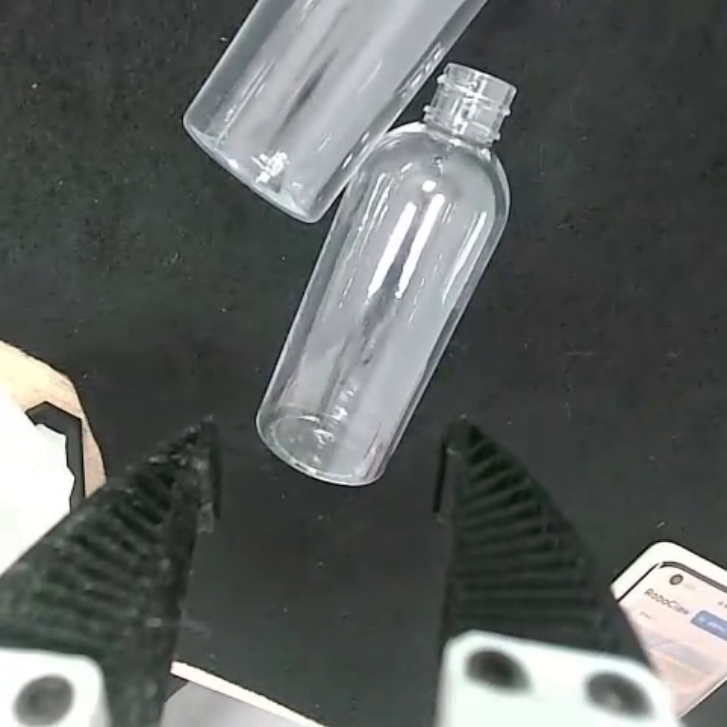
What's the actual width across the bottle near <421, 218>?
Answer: Approximately 4.0 cm.
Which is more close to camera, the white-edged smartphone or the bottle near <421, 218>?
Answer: The bottle.
